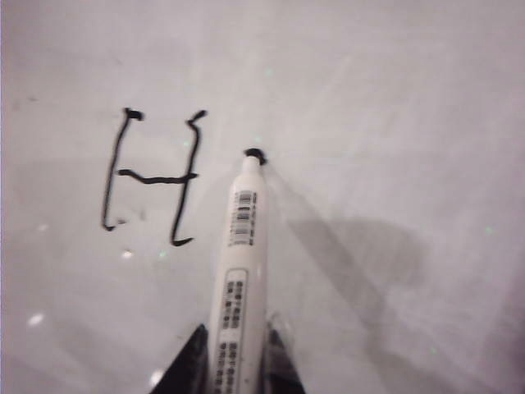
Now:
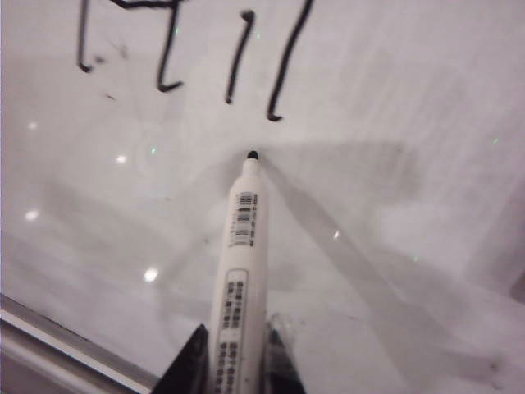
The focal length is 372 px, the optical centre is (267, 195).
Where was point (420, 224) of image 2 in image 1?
[415, 355]
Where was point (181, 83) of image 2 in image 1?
[192, 239]
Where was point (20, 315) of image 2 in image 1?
out of view
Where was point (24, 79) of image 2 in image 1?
[51, 236]
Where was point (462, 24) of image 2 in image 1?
[418, 193]
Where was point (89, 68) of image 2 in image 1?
[112, 228]
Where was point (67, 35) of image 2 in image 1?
[94, 203]
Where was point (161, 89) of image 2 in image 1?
[174, 244]
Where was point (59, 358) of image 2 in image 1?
out of view
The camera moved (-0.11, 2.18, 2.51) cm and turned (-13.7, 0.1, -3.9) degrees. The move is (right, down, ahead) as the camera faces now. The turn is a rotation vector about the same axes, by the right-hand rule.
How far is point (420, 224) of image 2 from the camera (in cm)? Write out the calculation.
Same point in image 1: (415, 355)
Lens distortion: small
Corrected for the turn = (415, 355) rotated by (13.7, -0.1, 3.9) degrees = (396, 266)
Shift in y = 266 - 224 = 42 px
Pixels from centre = 266 - 195 = 71 px
Depth = (focal length * move down - pixels from centre * move ahead) / shift = (372 * 2.18 - 71 * 2.51) / 42 = (810.96 - 178.21) / 42 = 632.75 / 42 = 15.1 cm
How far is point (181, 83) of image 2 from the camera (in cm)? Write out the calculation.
Same point in image 1: (192, 239)
Lens distortion: small
Corrected for the turn = (192, 239) rotated by (13.7, -0.1, 3.9) degrees = (191, 144)
Shift in y = 144 - 83 = 61 px
Pixels from centre = 144 - 195 = -51 px
Depth = (focal length * move down - pixels from centre * move ahead) / shift = (372 * 2.18 - (-51) * 2.51) / 61 = (810.96 - (-128.01)) / 61 = 938.97 / 61 = 15.4 cm
